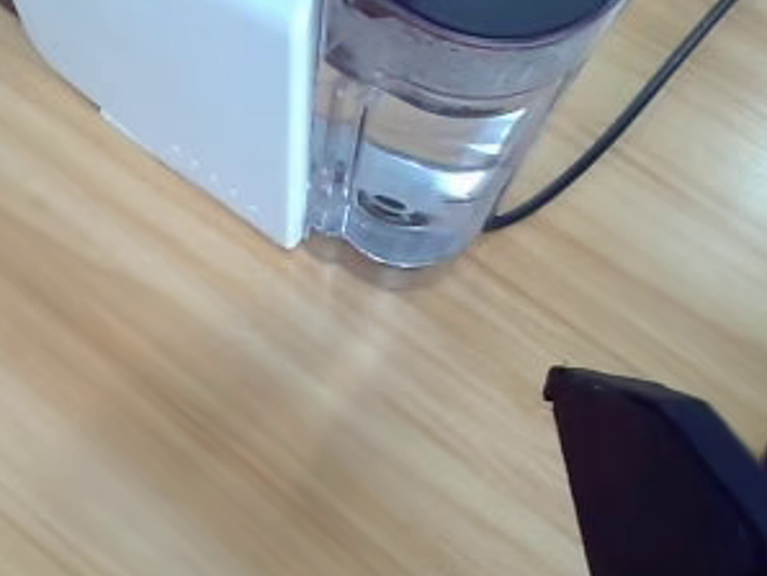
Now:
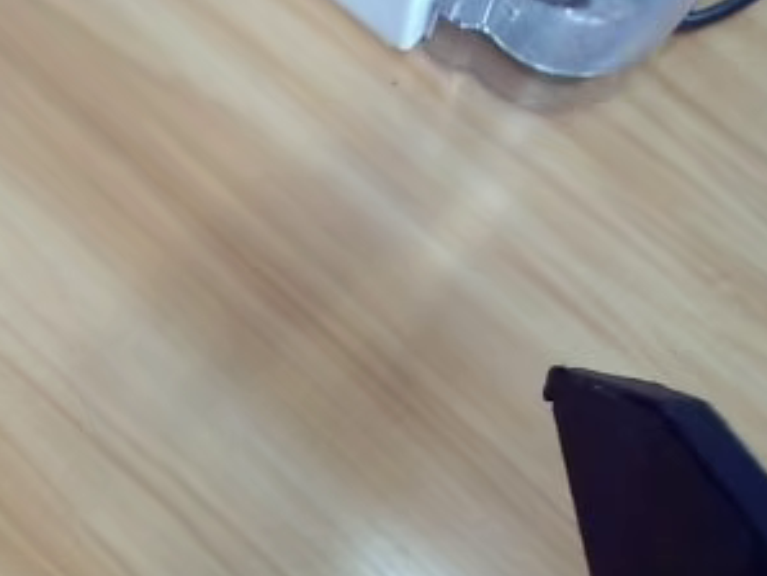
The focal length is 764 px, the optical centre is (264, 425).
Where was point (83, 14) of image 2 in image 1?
[42, 225]
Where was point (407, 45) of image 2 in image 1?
[291, 244]
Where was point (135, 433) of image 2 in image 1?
[87, 550]
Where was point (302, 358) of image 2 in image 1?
[222, 482]
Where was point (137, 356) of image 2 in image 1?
[88, 487]
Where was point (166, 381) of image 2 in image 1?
[112, 506]
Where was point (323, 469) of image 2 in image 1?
[243, 571]
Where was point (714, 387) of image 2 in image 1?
[542, 489]
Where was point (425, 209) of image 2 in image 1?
[313, 363]
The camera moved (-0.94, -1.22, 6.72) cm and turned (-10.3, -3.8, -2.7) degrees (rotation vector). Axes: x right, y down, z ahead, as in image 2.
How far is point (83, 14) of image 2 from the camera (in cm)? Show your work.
In image 1: (42, 225)
Lens distortion: small
With the camera's turn undone = (42, 225) rotated by (10.3, 3.8, 2.7) degrees = (97, 64)
Shift in y = 64 - 14 = 50 px
Pixels from centre = 64 - 425 = -361 px
Depth = (focal length * move down - pixels from centre * move ahead) / shift = (764 * (-1.22) - (-361) * 6.72) / 50 = (-932.08 - (-2425.92)) / 50 = 1493.84 / 50 = 29.9 cm
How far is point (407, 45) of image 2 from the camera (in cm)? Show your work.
In image 1: (291, 244)
Lens distortion: small
With the camera's turn undone = (291, 244) rotated by (10.3, 3.8, 2.7) degrees = (358, 92)
Shift in x = 358 - 407 = -49 px
Pixels from centre = 358 - 264 = 94 px
Depth = (focal length * move right - pixels from centre * move ahead) / shift = (764 * (-0.94) - 94 * 6.72) / (-49) = (-718.16 - 631.68) / (-49) = -1349.84 / (-49) = 27.5 cm
